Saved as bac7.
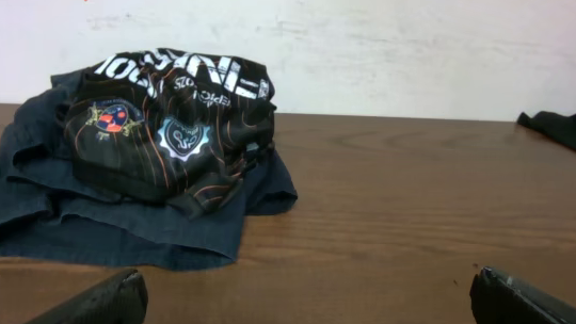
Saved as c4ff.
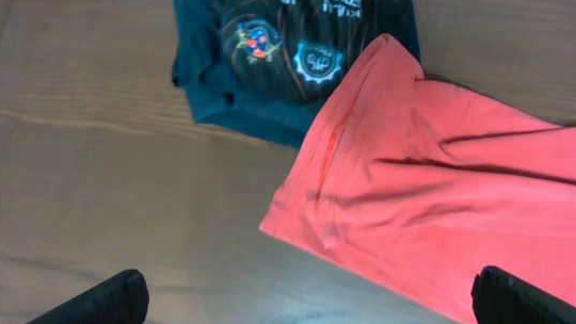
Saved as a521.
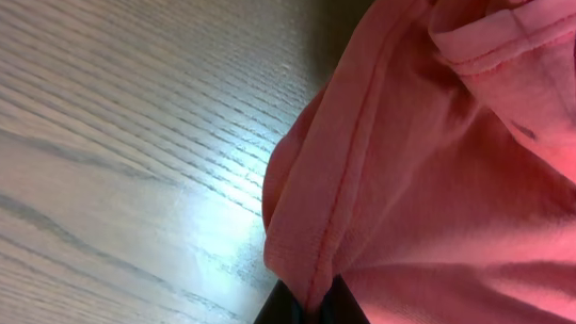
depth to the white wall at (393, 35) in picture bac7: 22.6 inches
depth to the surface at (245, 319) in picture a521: 8.9 inches
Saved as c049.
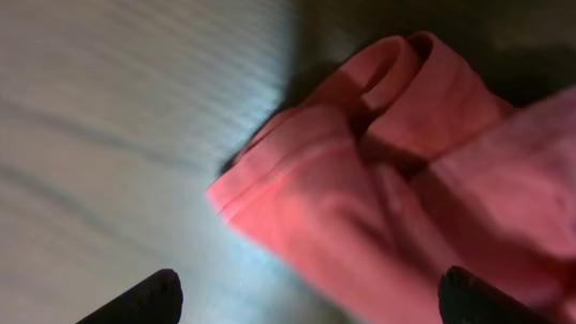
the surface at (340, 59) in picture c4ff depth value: 13.6 inches
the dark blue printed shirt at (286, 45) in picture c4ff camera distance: 13.8 inches
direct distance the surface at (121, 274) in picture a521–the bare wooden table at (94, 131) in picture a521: 3.6 inches
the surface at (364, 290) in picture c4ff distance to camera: 15.2 inches
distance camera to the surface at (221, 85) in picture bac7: 15.2 inches
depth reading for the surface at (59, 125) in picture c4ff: 20.2 inches
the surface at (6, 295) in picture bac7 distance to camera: 11.0 inches
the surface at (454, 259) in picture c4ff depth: 14.6 inches
